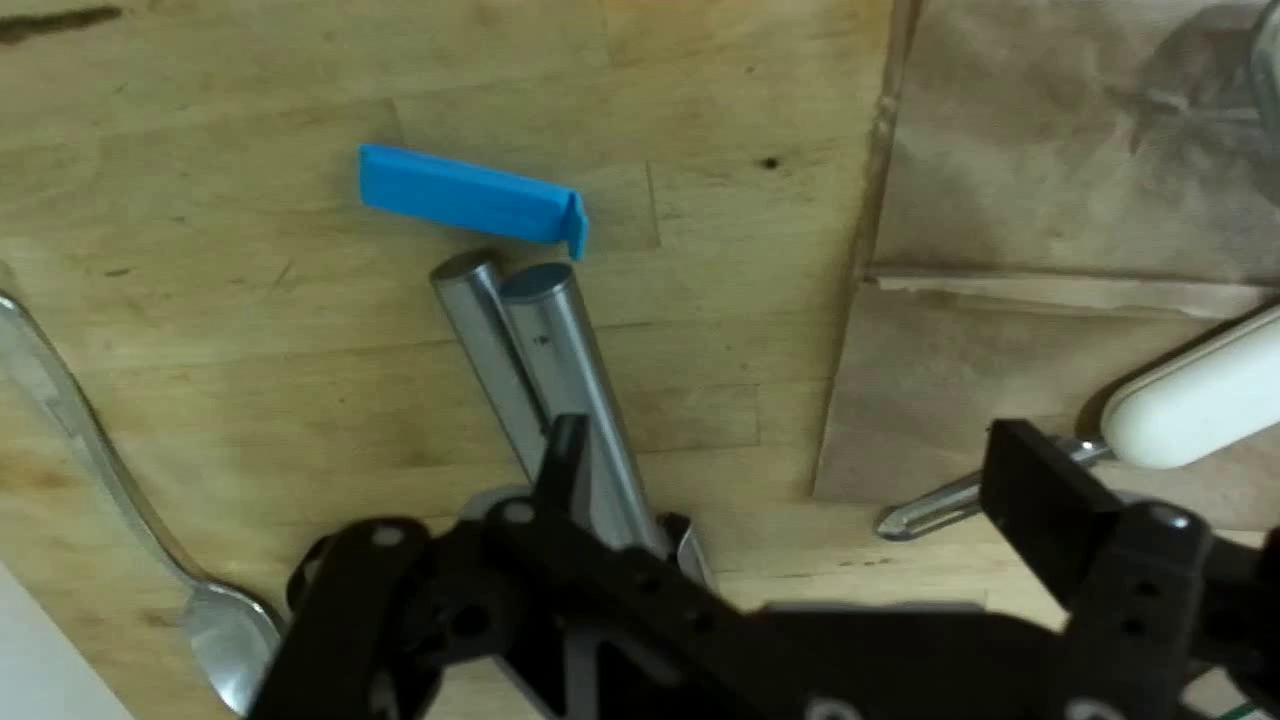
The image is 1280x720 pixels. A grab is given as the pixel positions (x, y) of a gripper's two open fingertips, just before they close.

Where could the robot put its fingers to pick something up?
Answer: [[905, 357], [985, 183]]

